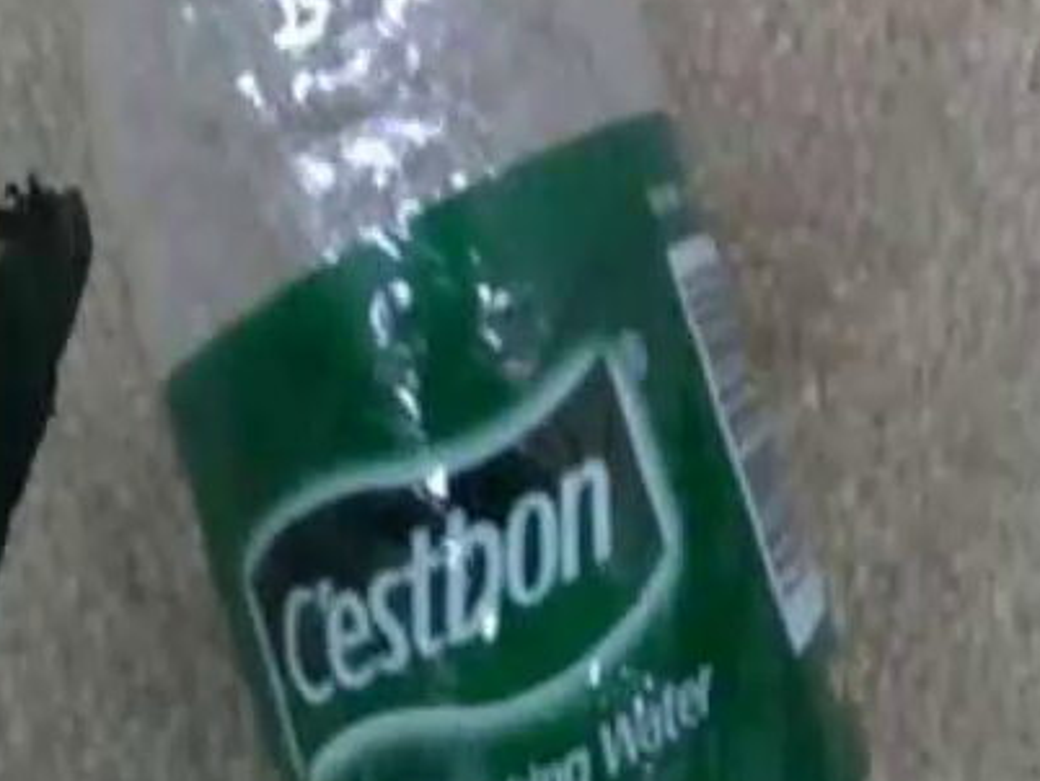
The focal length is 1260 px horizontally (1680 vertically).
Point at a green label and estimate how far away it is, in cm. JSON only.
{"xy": [531, 619], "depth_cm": 11.8}
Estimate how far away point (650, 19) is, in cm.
17.4
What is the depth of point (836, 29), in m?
0.178
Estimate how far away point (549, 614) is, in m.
0.118
